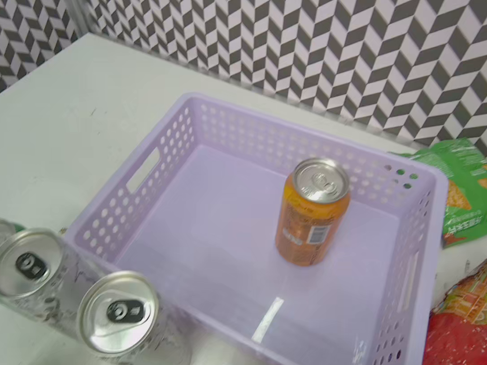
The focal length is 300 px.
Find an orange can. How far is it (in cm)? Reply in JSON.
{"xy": [315, 206], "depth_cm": 28.3}
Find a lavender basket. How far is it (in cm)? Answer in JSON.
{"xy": [180, 219], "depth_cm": 40.8}
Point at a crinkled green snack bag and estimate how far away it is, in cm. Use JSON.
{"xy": [485, 204], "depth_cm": 37.7}
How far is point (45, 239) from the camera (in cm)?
23.2
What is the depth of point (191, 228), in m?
0.400
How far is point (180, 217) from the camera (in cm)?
40.9
